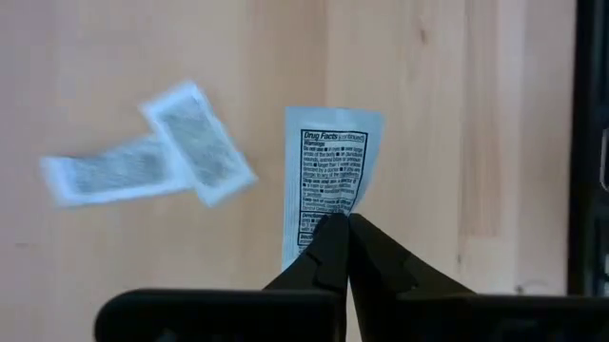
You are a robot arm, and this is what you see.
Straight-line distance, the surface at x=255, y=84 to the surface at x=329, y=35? The 3D distance between the surface at x=255, y=84 and the surface at x=329, y=35 comes to 5.2 cm.
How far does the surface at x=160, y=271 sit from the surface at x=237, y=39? The direct distance between the surface at x=237, y=39 and the surface at x=160, y=271 works out to 13.0 cm.
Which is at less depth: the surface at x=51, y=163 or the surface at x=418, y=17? Of the surface at x=418, y=17 and the surface at x=51, y=163, the one nearer the lens is the surface at x=51, y=163.
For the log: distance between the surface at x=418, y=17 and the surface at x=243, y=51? distance from the surface at x=418, y=17 to the surface at x=243, y=51 is roughly 11.1 cm
